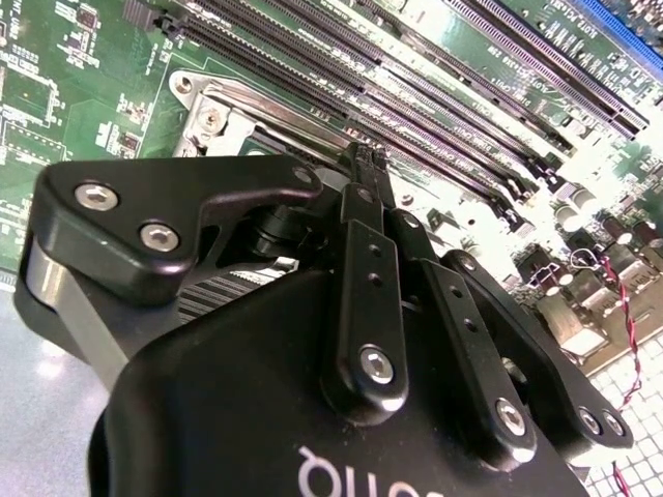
The spot at [611, 72] and the spot at [587, 448]: distance, in meters?
Answer: 0.126 m
depth of the spot at [426, 84]
In meters, please.
Answer: 0.138 m
depth of the spot at [530, 440]
In meters, please.
Answer: 0.072 m
